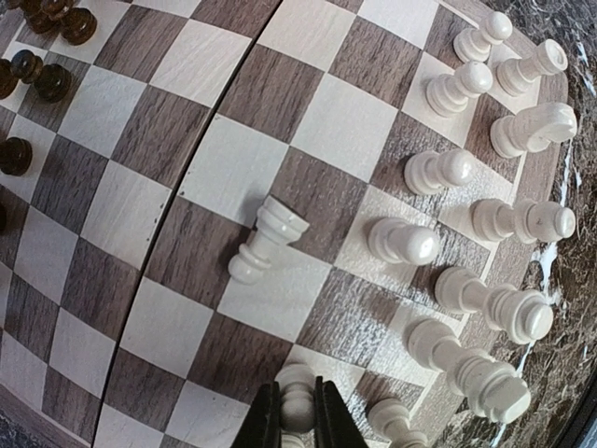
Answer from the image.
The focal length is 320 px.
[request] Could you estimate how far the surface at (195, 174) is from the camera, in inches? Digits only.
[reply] 4.1
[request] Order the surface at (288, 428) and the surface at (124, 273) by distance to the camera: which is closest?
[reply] surface at (288, 428)
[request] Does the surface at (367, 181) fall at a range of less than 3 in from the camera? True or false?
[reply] false
